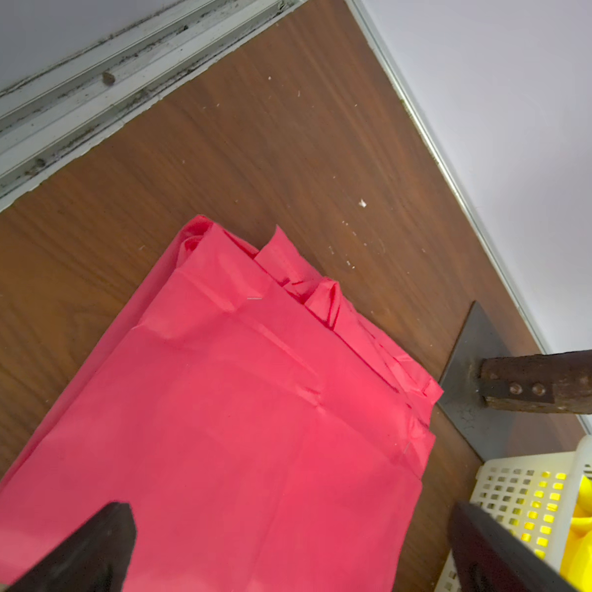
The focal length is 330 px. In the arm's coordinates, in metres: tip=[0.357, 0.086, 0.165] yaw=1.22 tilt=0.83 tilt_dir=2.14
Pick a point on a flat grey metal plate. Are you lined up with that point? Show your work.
Flat grey metal plate: at (474, 359)
Going straight down, the gripper lands at: (168, 433)
Gap right in the picture ≈ 0.366 m
Gap up in the picture ≈ 0.049 m
Picture right, in the arm's axes = (cos(yaw), sin(yaw)) = (cos(1.22), sin(1.22)) = (0.344, 0.939)
Picture up, in the arm's axes = (-sin(yaw), cos(yaw)) = (-0.939, 0.344)
Move = gap right × picture right + gap up × picture up = 0.366 × (0.344, 0.939) + 0.049 × (-0.939, 0.344) = (0.080, 0.361) m
Target = tip + move = (0.357, 0.086) + (0.080, 0.361) = (0.437, 0.447) m
Length of the move = √(0.080² + 0.361²) = 0.370 m
Lined up (within 0.02 m)? 0.370 ≥ 0.02, so no
